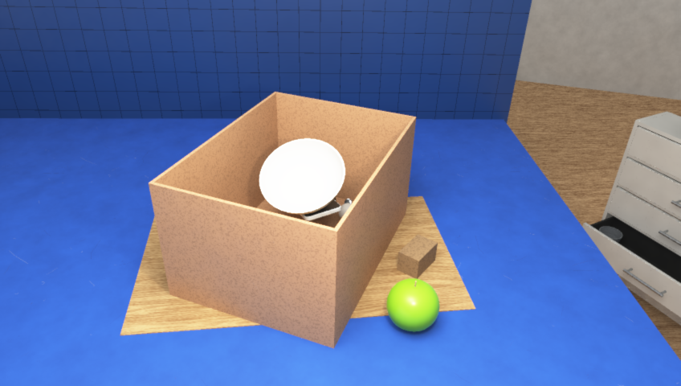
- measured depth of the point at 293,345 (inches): 32.5
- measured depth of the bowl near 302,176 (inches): 40.6
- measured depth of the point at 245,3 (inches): 53.5
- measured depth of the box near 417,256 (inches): 37.3
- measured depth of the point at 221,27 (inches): 54.6
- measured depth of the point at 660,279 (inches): 72.2
